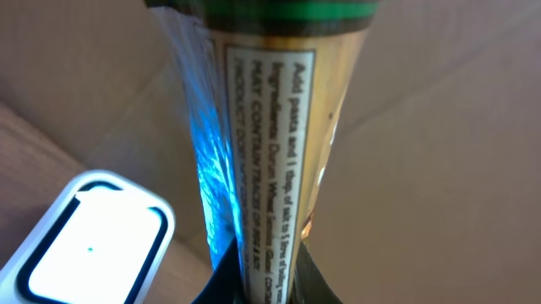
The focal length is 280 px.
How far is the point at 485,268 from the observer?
28.8 cm

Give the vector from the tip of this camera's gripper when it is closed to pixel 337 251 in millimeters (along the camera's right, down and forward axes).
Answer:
(81, 81, 221)

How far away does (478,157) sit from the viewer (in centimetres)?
22.8

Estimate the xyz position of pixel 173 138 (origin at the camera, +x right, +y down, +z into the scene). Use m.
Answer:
(-0.095, -0.013, 0.276)

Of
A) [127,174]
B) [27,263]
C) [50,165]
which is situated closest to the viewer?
[27,263]

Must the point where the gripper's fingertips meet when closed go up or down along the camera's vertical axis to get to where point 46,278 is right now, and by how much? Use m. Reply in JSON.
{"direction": "down", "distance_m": 0.046}

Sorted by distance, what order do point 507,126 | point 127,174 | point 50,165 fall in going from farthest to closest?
point 127,174 > point 50,165 > point 507,126

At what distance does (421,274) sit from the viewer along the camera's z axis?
0.311 meters

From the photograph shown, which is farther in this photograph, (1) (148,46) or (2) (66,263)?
(1) (148,46)

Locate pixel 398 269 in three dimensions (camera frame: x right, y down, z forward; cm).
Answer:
(15.0, 13.7, 31.3)

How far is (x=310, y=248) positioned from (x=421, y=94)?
8.08 inches

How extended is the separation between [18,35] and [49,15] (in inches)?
1.73

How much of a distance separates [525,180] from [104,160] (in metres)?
0.407

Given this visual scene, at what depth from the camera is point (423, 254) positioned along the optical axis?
0.295 meters

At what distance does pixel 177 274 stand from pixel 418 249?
265 millimetres

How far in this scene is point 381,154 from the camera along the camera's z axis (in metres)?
0.245

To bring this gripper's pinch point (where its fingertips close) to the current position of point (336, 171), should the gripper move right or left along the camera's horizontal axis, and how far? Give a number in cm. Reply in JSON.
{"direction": "right", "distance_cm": 6.5}

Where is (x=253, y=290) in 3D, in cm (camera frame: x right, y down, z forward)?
(-0.4, 3.4, 6.6)

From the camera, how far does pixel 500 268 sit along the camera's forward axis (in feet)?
0.933

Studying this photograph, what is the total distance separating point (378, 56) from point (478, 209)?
0.178 metres

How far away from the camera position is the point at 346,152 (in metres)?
0.250

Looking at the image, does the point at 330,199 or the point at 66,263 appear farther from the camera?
the point at 330,199

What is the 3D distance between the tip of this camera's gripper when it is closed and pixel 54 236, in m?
0.167

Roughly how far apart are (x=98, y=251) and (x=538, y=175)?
1.147 feet

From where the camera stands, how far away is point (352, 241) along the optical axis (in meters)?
0.305

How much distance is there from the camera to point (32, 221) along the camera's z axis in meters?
0.236

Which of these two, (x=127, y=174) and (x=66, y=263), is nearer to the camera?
(x=66, y=263)
